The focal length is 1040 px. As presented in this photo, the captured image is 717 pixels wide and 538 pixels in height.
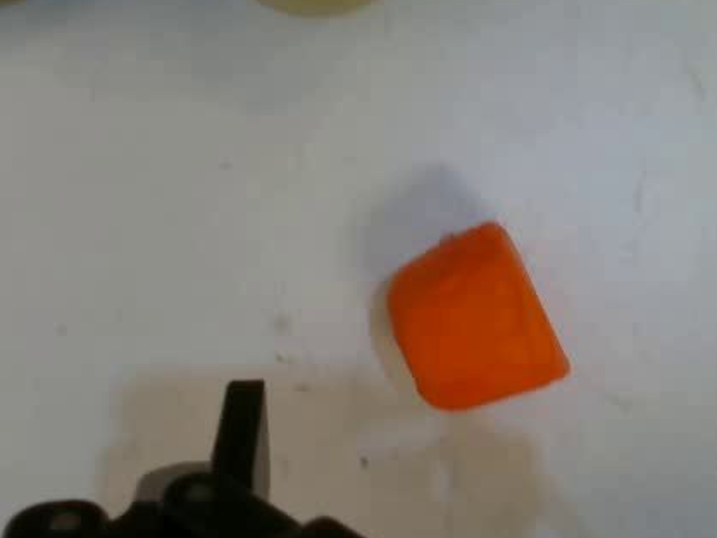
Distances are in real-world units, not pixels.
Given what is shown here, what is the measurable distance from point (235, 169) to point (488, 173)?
98 mm

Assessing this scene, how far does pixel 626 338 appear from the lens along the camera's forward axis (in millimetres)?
395

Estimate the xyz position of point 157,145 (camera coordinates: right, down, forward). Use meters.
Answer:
(-0.079, -0.049, 0.408)

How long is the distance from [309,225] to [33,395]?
0.129 meters

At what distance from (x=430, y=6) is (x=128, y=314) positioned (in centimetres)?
16.8

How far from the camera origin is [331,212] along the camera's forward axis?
403 mm

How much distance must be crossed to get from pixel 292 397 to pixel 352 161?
94 mm

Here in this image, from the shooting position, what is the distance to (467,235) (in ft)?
1.232

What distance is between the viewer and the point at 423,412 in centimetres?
40.0

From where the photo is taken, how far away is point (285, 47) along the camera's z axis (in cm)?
40.5

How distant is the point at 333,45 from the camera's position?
404mm

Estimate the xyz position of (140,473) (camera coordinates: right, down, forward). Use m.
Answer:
(-0.085, 0.080, 0.407)

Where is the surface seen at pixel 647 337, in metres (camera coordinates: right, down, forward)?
(0.106, 0.025, 0.395)

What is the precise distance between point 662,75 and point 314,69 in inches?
5.14

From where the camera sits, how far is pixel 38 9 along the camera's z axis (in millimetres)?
411

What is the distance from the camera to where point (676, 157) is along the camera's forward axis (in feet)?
1.293

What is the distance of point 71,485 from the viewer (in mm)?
408
